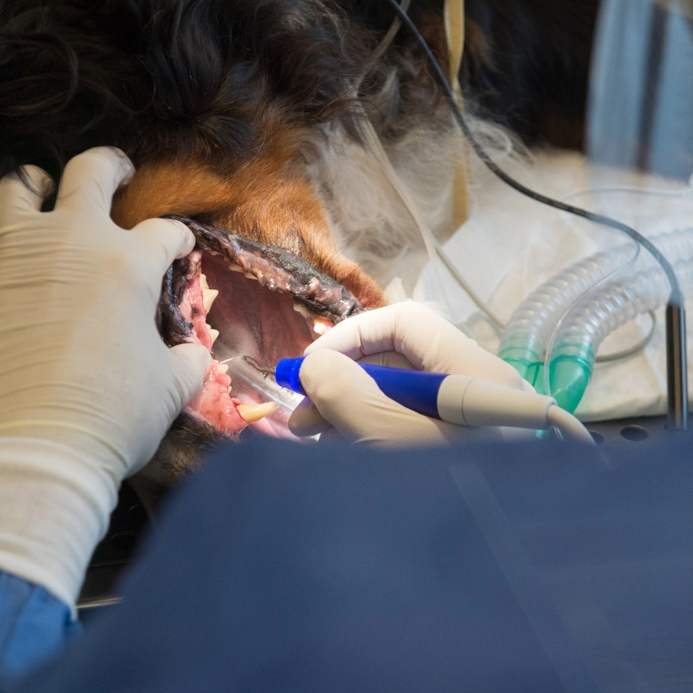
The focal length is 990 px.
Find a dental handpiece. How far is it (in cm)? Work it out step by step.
Location: (452, 398)
Edge pixels: (247, 359), (588, 431)
Apparent size = √((588 − 247)² + (431 − 359)²) = 349 px
Real size ≈ 14.6 cm
Distance = focal length × real size / apparent size = 990 × 14.6 / 349 = 41.4 cm
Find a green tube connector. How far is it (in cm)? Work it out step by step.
Location: (559, 373)
Edge pixels: (498, 355), (588, 383)
Apparent size = √((588 − 498)² + (383 − 355)²) = 94 px
Real size ≈ 5.2 cm
Distance = focal length × real size / apparent size = 990 × 5.2 / 94 = 54.8 cm
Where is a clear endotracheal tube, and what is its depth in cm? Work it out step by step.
Location: (260, 384)
Edge pixels: (224, 362), (297, 405)
Apparent size = √((297 − 224)² + (405 − 362)²) = 85 px
Real size ≈ 4.3 cm
Distance = focal length × real size / apparent size = 990 × 4.3 / 85 = 50.1 cm
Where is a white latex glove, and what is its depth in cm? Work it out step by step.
Location: (397, 349)
Edge pixels: (295, 409), (513, 368)
Apparent size = √((513 − 295)² + (409 − 368)²) = 222 px
Real size ≈ 10.2 cm
Distance = focal length × real size / apparent size = 990 × 10.2 / 222 = 45.5 cm
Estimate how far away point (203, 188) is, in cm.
51.1
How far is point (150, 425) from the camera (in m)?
0.441
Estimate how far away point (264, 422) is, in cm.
48.1
